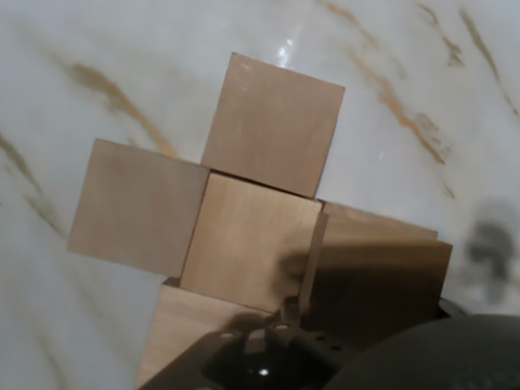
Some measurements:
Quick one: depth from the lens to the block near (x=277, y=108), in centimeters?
23.9 centimeters

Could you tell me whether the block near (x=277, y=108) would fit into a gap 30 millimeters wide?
No

